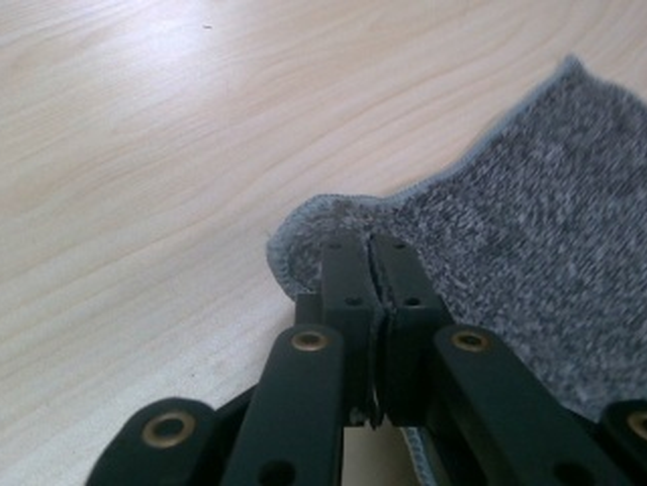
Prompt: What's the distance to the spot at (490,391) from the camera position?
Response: 0.061 metres.

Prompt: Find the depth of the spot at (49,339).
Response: Maybe 0.161 metres.

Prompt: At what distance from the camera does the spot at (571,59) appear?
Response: 0.291 metres or so.

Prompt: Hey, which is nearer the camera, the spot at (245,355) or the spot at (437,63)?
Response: The spot at (245,355) is nearer the lens.

